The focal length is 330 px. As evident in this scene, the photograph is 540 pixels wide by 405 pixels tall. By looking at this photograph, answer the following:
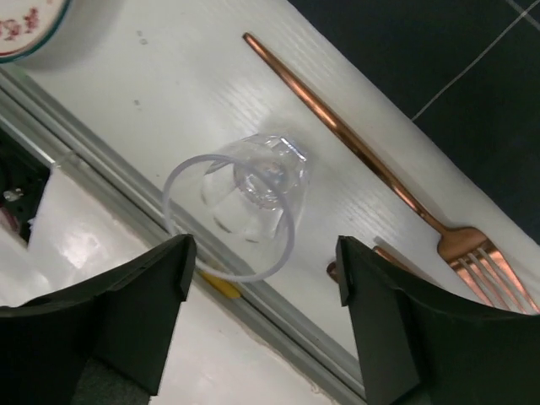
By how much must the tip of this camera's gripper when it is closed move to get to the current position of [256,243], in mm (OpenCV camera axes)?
(-9, 12, 87)

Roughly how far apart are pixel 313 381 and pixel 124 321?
0.23 m

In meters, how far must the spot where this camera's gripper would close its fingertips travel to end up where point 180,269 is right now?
0.04

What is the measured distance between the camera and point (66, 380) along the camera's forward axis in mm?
65

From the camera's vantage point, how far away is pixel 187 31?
185mm

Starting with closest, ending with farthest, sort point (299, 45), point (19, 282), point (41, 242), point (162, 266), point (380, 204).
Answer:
point (162, 266)
point (299, 45)
point (380, 204)
point (41, 242)
point (19, 282)

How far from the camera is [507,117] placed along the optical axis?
0.495 feet

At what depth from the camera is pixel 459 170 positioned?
0.563ft

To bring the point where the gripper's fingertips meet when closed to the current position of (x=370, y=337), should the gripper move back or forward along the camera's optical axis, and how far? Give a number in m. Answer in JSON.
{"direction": "back", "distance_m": 0.048}

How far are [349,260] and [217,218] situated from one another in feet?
0.43

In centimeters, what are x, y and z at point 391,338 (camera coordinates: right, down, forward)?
(2.8, 3.5, 8.2)

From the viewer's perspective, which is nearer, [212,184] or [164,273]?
[164,273]

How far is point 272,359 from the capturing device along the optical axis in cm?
27.5

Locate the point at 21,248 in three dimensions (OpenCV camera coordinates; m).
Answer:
(-0.256, 0.048, 0.327)

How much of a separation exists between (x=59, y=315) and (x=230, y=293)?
0.22 meters

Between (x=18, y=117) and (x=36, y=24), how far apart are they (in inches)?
3.69

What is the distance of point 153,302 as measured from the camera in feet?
0.34

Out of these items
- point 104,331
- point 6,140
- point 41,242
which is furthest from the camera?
point 41,242

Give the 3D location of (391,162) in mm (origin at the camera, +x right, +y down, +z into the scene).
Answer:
(62, -21, 181)

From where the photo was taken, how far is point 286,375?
0.912 feet

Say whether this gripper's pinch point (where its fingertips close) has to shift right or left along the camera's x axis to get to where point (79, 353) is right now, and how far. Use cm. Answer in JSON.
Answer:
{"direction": "left", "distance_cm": 3.5}

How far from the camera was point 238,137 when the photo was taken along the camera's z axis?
0.20 m

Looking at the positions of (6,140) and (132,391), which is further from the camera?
(6,140)

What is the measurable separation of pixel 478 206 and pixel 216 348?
0.24 meters

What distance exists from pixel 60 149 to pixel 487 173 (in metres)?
0.30

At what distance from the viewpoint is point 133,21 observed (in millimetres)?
192

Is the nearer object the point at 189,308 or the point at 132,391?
the point at 132,391
